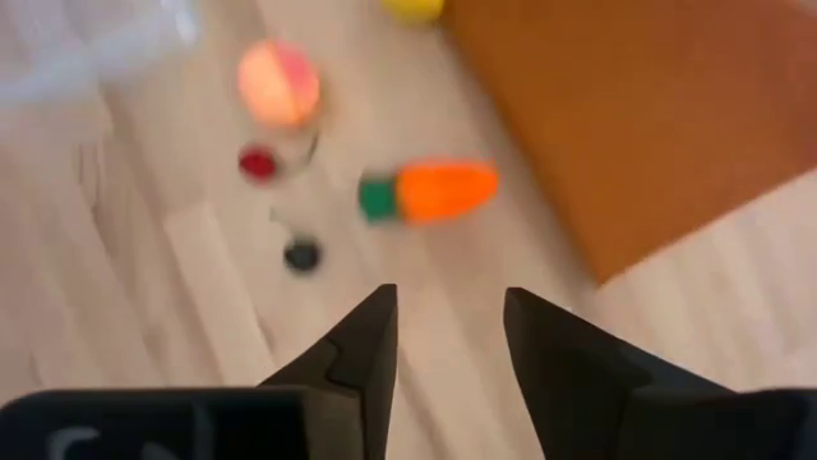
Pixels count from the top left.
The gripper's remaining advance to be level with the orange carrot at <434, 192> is 16.8 cm.
